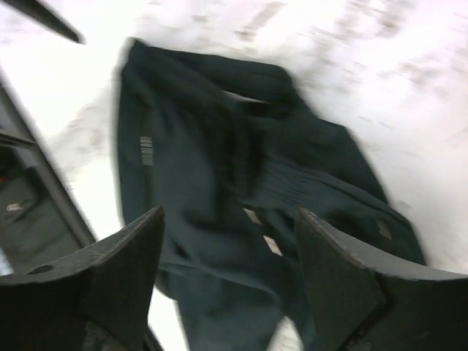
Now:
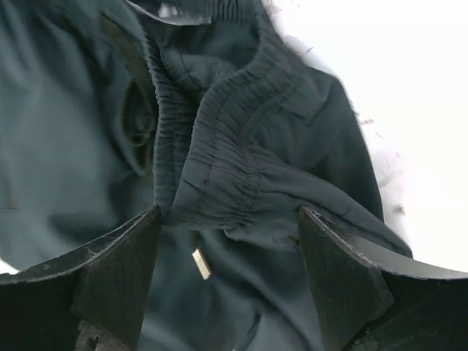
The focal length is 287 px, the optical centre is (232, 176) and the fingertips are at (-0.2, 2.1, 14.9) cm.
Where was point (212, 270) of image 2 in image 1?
[281, 250]
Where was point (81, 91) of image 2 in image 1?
[199, 142]
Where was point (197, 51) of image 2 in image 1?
[261, 115]
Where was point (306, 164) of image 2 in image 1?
[329, 170]
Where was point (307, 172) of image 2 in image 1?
[330, 175]
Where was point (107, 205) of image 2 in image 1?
[211, 204]
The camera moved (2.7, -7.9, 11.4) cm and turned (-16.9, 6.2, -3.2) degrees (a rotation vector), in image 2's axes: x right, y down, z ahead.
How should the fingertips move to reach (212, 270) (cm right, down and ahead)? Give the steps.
Match in image 1: (281, 250)
Lens distortion: small
With the camera's turn undone = (281, 250) rotated by (16.9, -6.2, 3.2) degrees = (247, 165)
Shift in y = 165 − 270 = -105 px
Pixels from centre = 165 − 176 = -11 px
Depth = (focal length × move down − pixels from centre × move ahead) ÷ shift = (287 × (-7.9) − (-11) × 11.4) ÷ (-105) = (-2267.3 − (-125.4)) ÷ (-105) = -2141.9 ÷ (-105) = 20.4 cm
Right of the camera = (x − centre x) × depth ÷ focal length = (212 − 232) × 20.4 ÷ 287 = -1.4 cm
Down from the camera = (y − centre y) × depth ÷ focal length = (270 − 176) × 20.4 ÷ 287 = 6.7 cm
From the fingertips = (right, down, depth) − fingertips = (-1.4, 6.7, 20.4) − (-0.2, 2.1, 14.9) = (-1.2, 4.6, 5.5) cm
If I closed now, would that point be between the fingertips? no
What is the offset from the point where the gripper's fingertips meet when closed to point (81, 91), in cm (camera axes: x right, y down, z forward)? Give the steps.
Match in image 1: (199, 142)
Lens distortion: small
With the camera's turn undone = (199, 142) rotated by (16.9, -6.2, 3.2) degrees = (167, 46)
Shift in x = 167 − 81 = 86 px
Pixels from centre = 167 − 232 = -65 px
Depth = (focal length × move right − pixels from centre × move ahead) ÷ shift = (287 × 2.7 − (-65) × 11.4) ÷ 86 = (774.9 − (-741)) ÷ 86 = 1515.9 ÷ 86 = 17.6 cm
Right of the camera = (x − centre x) × depth ÷ focal length = (81 − 232) × 17.6 ÷ 287 = -9.3 cm
Down from the camera = (y − centre y) × depth ÷ focal length = (91 − 176) × 17.6 ÷ 287 = -5.2 cm
From the fingertips = (right, down, depth) − fingertips = (-9.3, -5.2, 17.6) − (-0.2, 2.1, 14.9) = (-9.1, -7.3, 2.7) cm
If I closed now, would that point be between the fingertips? no
